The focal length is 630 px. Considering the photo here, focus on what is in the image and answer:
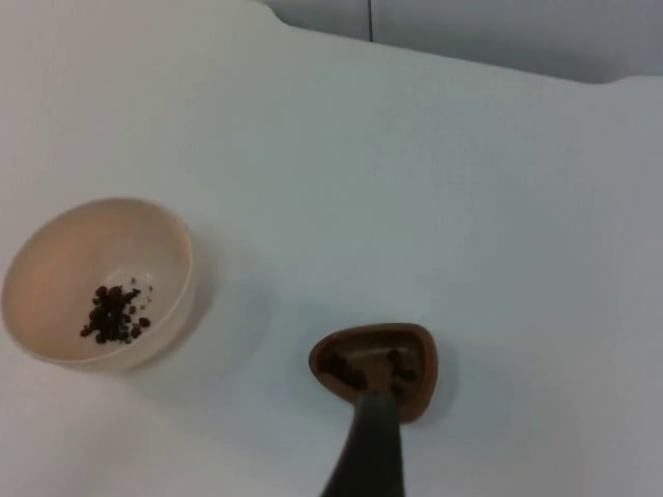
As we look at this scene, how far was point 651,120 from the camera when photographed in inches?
23.41

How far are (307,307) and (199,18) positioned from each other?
414mm

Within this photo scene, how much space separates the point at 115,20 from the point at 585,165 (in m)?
0.553

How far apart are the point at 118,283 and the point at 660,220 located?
460 mm

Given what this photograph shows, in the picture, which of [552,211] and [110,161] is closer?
[552,211]

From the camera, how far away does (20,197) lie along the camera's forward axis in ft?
2.012

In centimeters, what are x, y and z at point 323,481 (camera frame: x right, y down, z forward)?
(-0.5, 15.0, 44.2)

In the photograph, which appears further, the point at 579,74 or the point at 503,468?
the point at 579,74

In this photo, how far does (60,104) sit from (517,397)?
0.548m

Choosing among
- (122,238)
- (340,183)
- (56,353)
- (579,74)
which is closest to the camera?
(56,353)

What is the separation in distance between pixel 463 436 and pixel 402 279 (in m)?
0.138

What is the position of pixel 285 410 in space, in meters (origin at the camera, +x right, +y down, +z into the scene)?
(-0.034, 0.108, 0.472)

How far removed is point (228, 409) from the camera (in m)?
0.477

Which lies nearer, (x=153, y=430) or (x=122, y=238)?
(x=153, y=430)

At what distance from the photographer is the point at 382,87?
652mm

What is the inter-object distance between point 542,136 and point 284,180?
246 mm

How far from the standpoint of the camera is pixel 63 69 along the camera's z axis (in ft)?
2.335

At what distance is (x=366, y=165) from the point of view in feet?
1.960

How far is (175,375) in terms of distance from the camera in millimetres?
497

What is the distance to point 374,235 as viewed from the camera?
0.552m

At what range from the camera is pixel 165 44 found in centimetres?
72.1

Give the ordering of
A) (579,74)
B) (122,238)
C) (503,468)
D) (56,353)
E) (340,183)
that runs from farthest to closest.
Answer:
(579,74) → (340,183) → (122,238) → (56,353) → (503,468)

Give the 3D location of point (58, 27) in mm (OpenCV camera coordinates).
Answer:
(-322, -284, 755)
